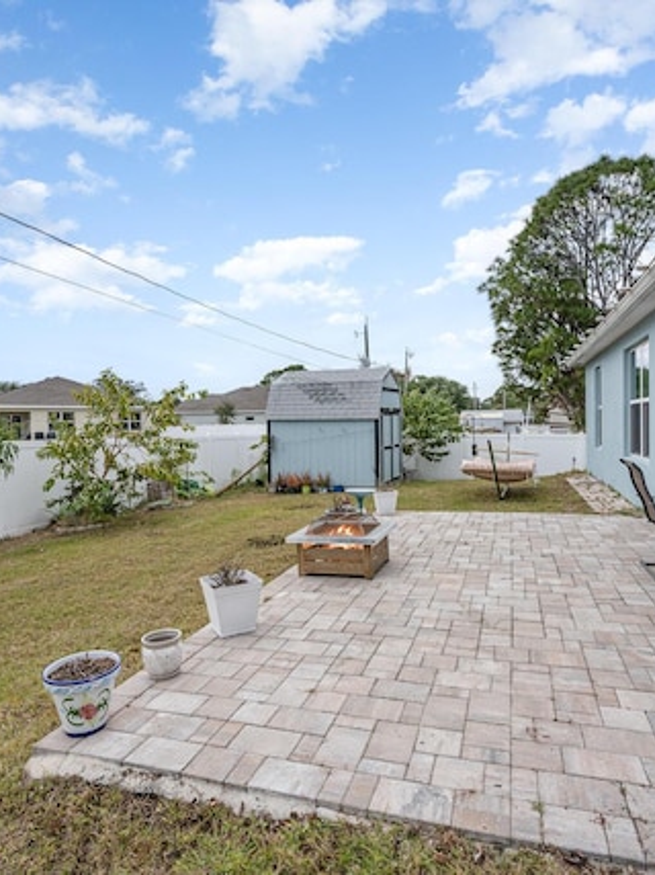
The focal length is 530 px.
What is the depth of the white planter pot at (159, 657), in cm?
297.9
